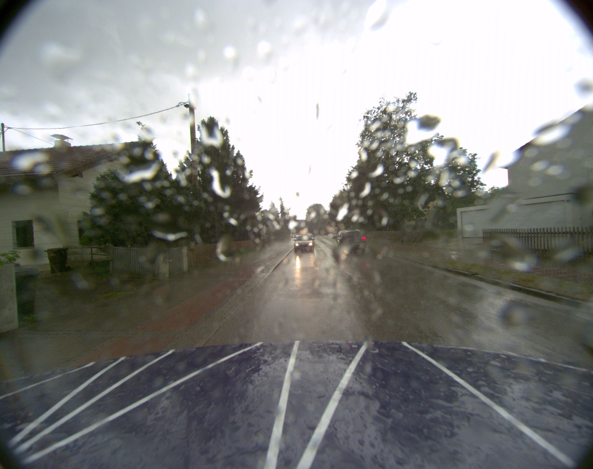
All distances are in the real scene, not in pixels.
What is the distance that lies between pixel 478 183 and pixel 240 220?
23423mm

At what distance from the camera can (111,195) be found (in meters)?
7.62

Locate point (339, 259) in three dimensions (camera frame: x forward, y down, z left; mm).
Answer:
(12168, 1334, -2438)

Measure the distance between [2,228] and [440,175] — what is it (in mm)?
30732

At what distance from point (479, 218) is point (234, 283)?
63.9ft

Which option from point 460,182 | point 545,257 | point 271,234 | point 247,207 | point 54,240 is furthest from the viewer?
point 271,234

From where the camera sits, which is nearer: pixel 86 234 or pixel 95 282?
pixel 95 282

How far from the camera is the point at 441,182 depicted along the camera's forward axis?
2144cm

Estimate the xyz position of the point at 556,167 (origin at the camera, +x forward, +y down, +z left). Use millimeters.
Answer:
(16777, -5594, -20833)

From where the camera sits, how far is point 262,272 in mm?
8698

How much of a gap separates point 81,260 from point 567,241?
18.9 meters

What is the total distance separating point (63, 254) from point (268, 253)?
11267 mm

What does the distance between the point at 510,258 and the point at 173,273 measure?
13.7 meters

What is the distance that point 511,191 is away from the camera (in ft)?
63.1

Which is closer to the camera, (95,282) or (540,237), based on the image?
(95,282)

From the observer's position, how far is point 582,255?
22.1 feet

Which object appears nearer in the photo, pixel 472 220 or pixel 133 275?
pixel 133 275

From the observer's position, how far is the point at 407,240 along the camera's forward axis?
1815 cm

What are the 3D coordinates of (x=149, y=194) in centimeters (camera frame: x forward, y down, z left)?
(744, -153, 529)

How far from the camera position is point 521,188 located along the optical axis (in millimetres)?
18621

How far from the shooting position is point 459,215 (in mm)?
17801

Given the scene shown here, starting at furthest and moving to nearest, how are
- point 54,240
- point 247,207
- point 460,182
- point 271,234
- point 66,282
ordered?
point 271,234, point 460,182, point 247,207, point 54,240, point 66,282

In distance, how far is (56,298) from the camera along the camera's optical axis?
5596mm
